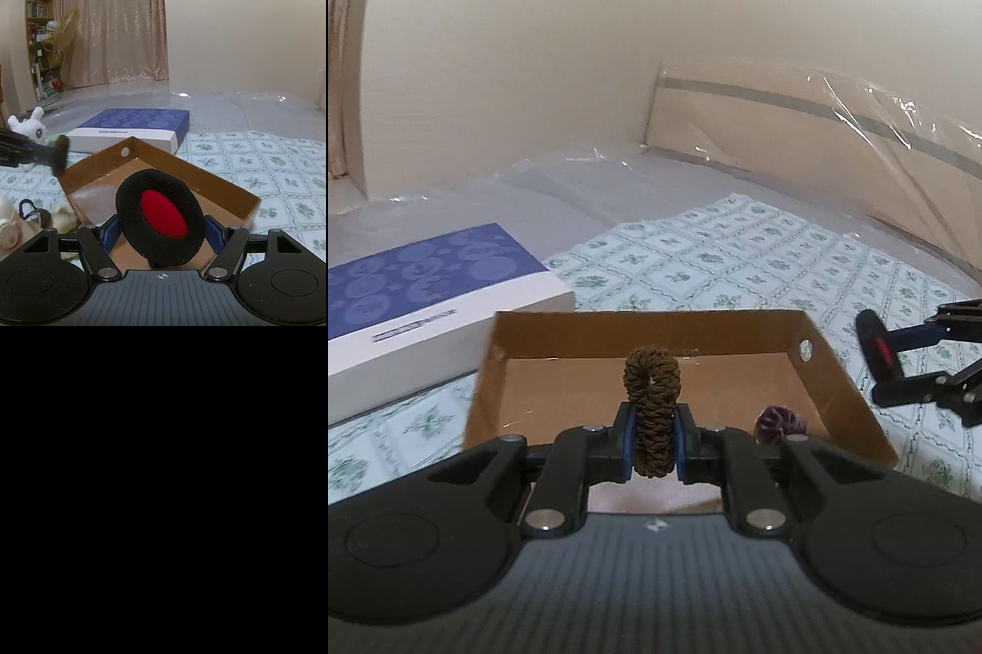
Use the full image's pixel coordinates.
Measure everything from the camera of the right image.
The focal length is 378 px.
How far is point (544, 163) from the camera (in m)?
1.07
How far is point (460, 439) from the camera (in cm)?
29.4
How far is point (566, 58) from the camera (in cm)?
108.2
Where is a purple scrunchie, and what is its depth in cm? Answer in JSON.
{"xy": [780, 423], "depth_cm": 30.2}
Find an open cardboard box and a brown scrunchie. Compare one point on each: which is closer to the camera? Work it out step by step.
Open cardboard box: pixel (843, 394), depth ≈ 32.7 cm
Brown scrunchie: pixel (652, 404), depth ≈ 12.9 cm
Compare the depths: 12.9 < 32.7
Answer: brown scrunchie
